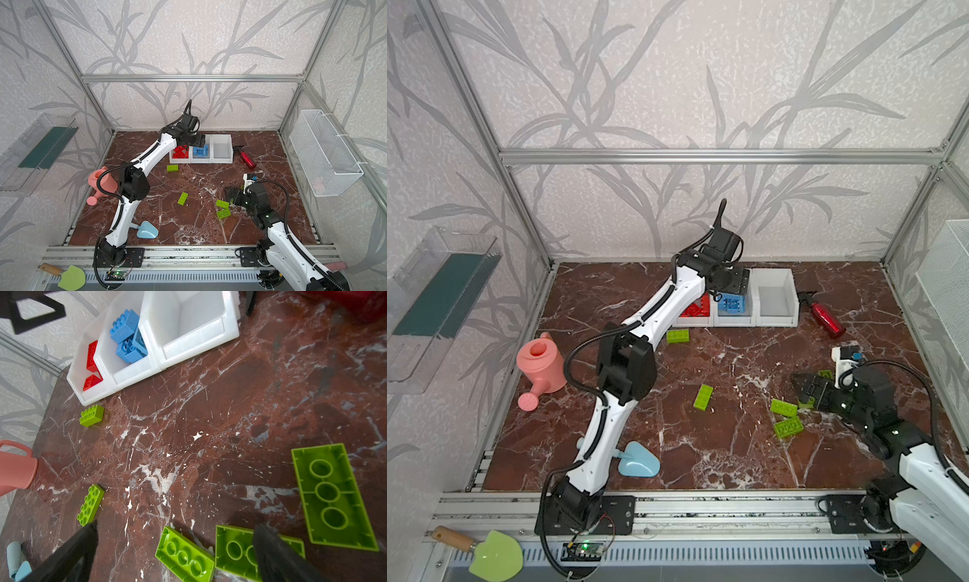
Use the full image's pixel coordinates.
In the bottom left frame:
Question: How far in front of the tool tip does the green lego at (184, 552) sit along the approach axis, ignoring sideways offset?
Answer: 4 cm in the pointing direction.

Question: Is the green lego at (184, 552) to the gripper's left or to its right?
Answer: I'm going with right.

